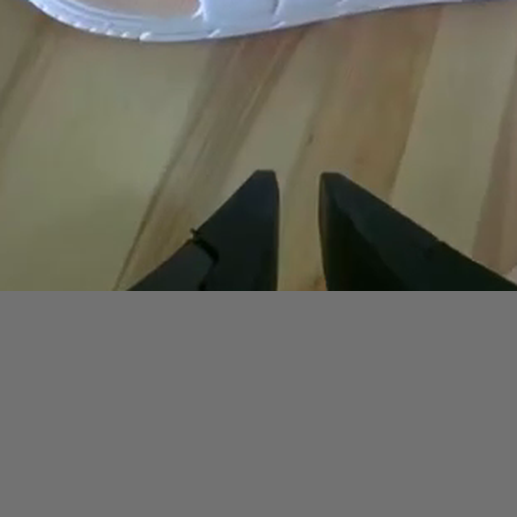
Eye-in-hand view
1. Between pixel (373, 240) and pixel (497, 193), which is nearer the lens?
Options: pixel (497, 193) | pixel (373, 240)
pixel (373, 240)
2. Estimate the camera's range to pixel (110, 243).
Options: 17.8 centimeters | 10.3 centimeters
17.8 centimeters
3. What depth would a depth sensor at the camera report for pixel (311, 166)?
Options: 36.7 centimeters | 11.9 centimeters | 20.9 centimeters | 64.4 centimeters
20.9 centimeters
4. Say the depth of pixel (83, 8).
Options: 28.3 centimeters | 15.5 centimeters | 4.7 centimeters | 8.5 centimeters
15.5 centimeters
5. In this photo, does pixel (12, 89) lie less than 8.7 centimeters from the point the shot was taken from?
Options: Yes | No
No
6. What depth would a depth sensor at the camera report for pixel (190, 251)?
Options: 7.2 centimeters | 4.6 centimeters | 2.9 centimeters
7.2 centimeters
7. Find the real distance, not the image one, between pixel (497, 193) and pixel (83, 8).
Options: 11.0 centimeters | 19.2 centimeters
19.2 centimeters
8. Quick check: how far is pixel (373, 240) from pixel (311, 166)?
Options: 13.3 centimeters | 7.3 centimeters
13.3 centimeters
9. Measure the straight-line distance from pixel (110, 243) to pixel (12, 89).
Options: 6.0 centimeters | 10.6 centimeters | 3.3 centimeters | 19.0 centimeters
6.0 centimeters
